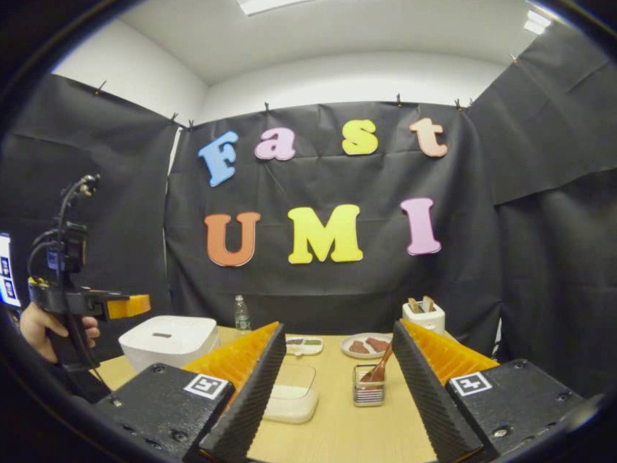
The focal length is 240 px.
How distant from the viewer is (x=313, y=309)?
3.392ft

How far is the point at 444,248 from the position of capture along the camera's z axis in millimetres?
975

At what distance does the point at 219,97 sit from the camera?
1871 mm

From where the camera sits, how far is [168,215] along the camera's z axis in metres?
1.11

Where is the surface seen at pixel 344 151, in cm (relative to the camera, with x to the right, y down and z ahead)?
(18.8, -49.2, 118.6)

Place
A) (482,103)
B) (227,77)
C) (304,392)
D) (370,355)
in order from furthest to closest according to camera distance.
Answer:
1. (227,77)
2. (482,103)
3. (370,355)
4. (304,392)

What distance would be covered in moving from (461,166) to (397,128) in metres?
0.45

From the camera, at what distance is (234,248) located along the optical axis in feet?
3.70

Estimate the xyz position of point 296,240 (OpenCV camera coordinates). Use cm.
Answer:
(-5.7, 4.8, 113.2)

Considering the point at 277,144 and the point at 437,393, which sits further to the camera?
the point at 277,144

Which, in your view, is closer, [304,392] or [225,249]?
[304,392]

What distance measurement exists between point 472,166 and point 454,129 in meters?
0.32

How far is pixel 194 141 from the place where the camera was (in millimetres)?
1232

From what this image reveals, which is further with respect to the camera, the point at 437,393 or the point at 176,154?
the point at 176,154

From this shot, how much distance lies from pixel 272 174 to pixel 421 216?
0.81m

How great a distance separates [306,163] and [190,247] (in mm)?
788

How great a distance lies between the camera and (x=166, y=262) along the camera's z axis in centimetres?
106.2

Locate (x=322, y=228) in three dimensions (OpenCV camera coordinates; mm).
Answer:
(66, -16, 1127)

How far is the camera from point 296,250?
3.675ft

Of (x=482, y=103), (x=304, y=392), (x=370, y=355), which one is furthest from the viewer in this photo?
(x=482, y=103)

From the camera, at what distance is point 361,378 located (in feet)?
1.40

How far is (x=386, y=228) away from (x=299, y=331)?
0.69 m

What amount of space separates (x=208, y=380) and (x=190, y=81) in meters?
2.75
